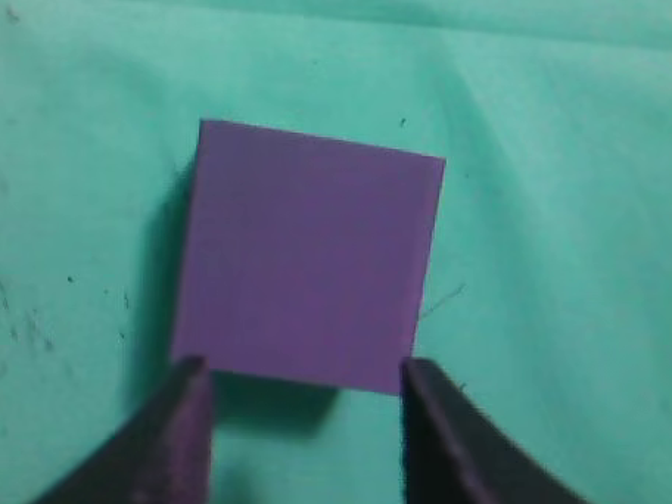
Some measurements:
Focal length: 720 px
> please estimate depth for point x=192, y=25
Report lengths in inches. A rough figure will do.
8
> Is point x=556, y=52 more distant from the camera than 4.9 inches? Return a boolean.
true
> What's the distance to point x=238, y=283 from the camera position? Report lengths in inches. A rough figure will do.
6
